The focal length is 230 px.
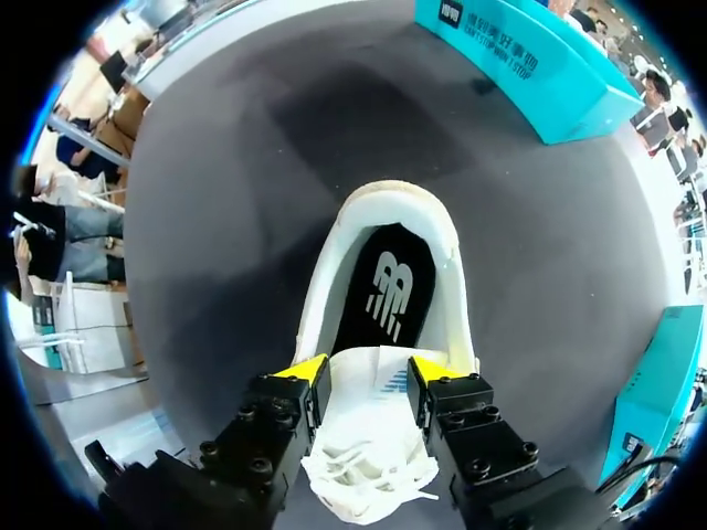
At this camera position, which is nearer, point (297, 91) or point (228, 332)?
point (228, 332)

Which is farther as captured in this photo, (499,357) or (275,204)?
(275,204)

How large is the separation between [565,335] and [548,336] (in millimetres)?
29

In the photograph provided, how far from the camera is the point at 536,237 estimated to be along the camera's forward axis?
0.197 metres

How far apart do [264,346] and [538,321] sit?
0.896 ft

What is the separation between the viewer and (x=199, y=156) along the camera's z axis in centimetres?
22.7

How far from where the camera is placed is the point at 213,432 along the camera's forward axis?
0.188 m

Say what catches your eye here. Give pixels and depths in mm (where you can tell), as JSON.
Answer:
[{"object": "black insole", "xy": [387, 290]}, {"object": "white tongue", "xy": [362, 400], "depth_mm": 122}]

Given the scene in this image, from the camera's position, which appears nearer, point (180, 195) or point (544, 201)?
point (544, 201)

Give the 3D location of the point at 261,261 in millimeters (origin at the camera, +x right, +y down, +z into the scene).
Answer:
(-104, -10, 206)

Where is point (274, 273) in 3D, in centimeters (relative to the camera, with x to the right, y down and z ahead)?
(-8.8, 0.2, 20.4)

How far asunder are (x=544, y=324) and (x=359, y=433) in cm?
20.4

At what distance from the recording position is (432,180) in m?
0.207

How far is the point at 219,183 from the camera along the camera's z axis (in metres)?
0.219

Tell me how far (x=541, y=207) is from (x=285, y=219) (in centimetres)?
27.3

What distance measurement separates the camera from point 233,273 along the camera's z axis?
0.676 ft

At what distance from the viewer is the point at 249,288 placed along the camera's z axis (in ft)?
0.668

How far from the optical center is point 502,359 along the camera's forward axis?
0.612ft
